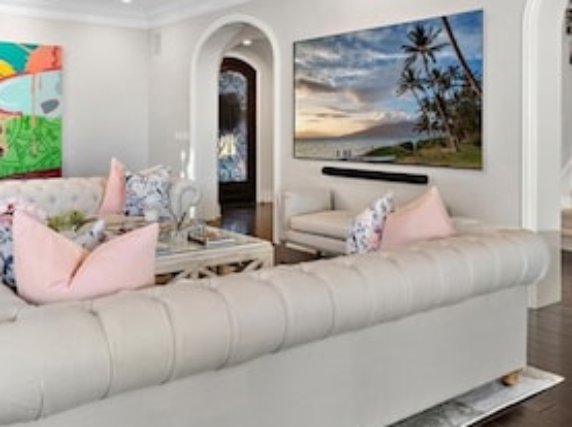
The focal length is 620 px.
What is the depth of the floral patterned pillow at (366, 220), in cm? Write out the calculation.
Endpoints: (382, 194), (360, 253)
True span: about 35.2 cm
Apparent span = sqrt((382 - 360)^2 + (253 - 194)^2) = 63 px
Distance from the camera = focal length * true span / apparent span = 620 * 35.2 / 63 = 346.4 cm
